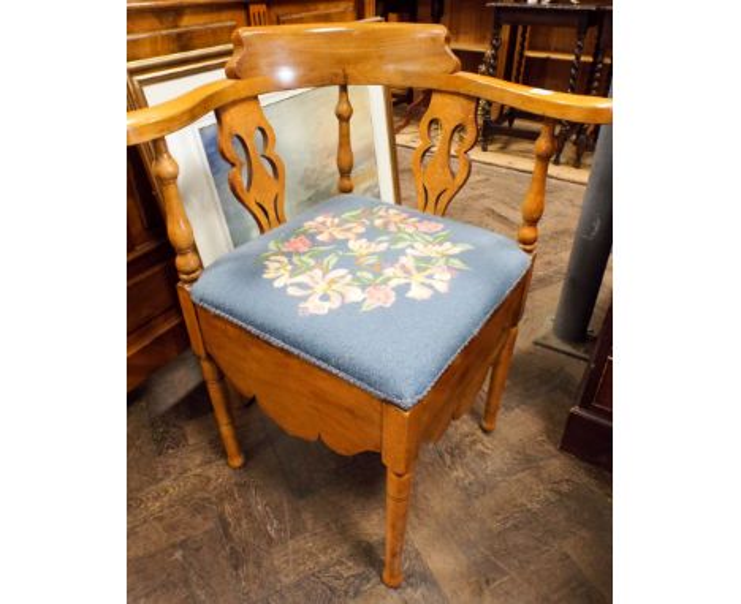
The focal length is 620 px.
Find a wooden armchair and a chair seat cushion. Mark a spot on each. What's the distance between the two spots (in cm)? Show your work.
Wooden armchair: pixel (355, 261), depth ≈ 98.9 cm
Chair seat cushion: pixel (366, 290), depth ≈ 92.4 cm
Difference in the image plane ≈ 5.0 cm
Depth difference = 98.9 - 92.4 = 6.5 cm
Straight-line distance = √(difference in the image plane² + depth difference²) = √(5.0² + 6.5²) = 8.2 cm
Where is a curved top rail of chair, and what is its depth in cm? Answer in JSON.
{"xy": [350, 67], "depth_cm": 113.3}
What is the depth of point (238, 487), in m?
1.23
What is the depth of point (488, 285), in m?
0.95
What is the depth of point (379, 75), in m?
1.13
